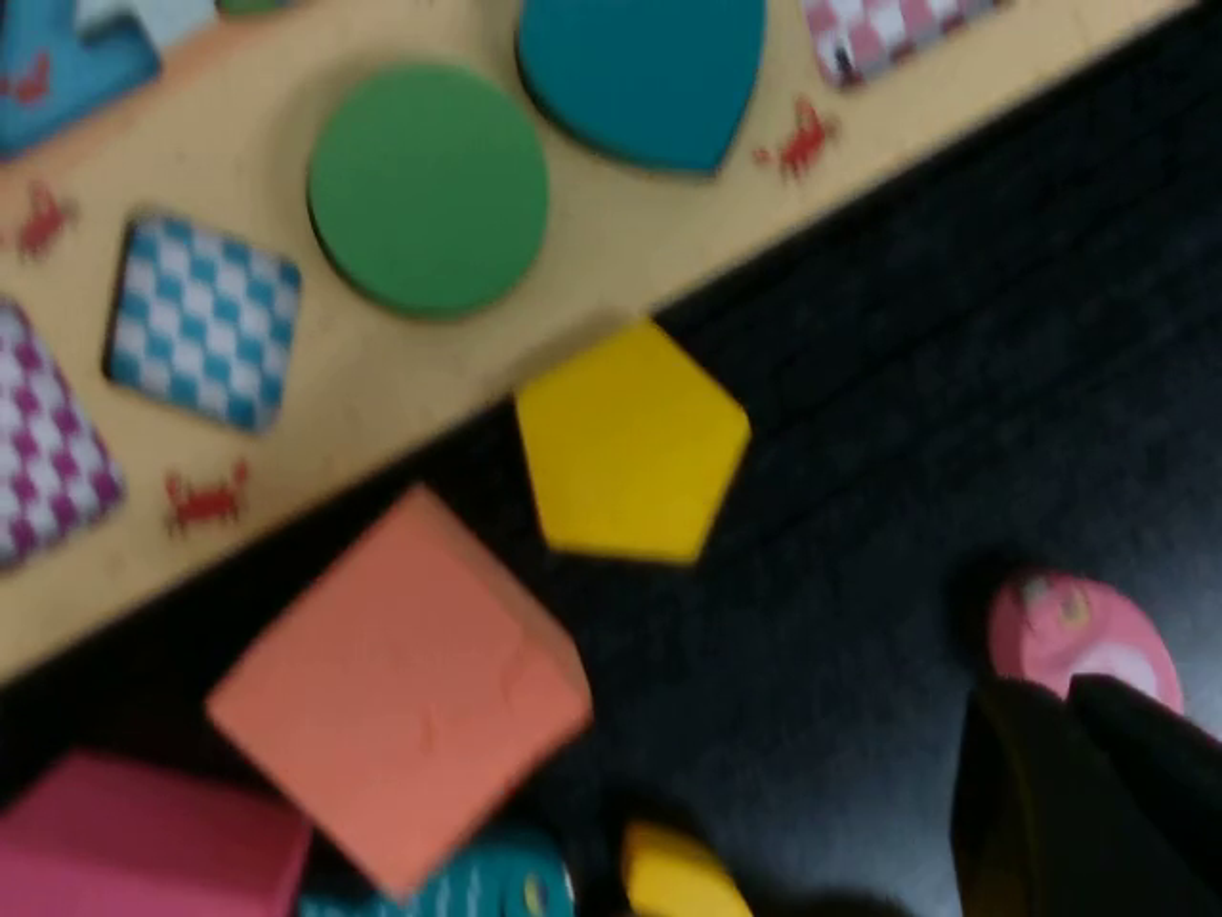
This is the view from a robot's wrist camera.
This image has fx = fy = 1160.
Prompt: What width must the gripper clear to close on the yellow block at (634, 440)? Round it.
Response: Approximately 3 cm.

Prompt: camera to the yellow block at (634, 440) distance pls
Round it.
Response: Approximately 17 cm.

